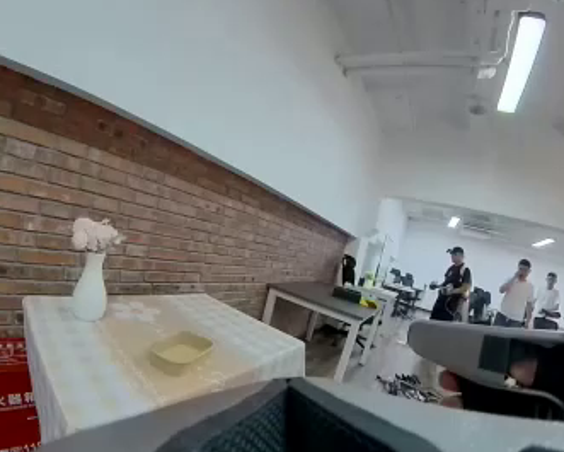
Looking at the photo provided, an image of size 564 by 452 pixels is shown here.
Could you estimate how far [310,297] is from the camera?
1.977m

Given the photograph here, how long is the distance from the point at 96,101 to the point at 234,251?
3.783 ft

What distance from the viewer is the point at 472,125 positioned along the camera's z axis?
9.898 feet

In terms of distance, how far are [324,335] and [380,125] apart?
10.210ft

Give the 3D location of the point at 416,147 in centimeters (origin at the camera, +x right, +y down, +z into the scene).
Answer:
(193.3, -116.4, 346.0)

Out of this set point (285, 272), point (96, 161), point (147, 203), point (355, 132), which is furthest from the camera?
point (355, 132)

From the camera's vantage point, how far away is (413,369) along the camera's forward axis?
2.637 m

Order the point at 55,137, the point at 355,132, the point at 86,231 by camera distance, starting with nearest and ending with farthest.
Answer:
the point at 86,231, the point at 55,137, the point at 355,132

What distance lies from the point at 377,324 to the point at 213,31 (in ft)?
9.461

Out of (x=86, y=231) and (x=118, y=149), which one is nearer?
(x=86, y=231)

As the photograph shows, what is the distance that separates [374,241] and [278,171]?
280.7cm

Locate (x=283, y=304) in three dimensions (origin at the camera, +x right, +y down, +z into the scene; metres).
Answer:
(0.017, 0.745, 2.369)

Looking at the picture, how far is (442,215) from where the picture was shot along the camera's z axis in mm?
5713

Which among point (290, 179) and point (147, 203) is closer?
point (147, 203)

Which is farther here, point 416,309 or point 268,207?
point 416,309

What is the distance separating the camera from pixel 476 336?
0.373 ft

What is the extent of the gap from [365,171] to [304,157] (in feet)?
5.201

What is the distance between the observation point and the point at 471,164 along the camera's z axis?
3.063 m

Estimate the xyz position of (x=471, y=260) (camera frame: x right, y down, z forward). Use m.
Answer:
(4.532, 0.727, 5.341)

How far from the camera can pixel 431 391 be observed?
1.972 metres

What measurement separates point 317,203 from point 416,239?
16.023ft

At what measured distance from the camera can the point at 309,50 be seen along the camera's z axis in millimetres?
1743

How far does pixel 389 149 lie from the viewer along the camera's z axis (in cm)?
366.2
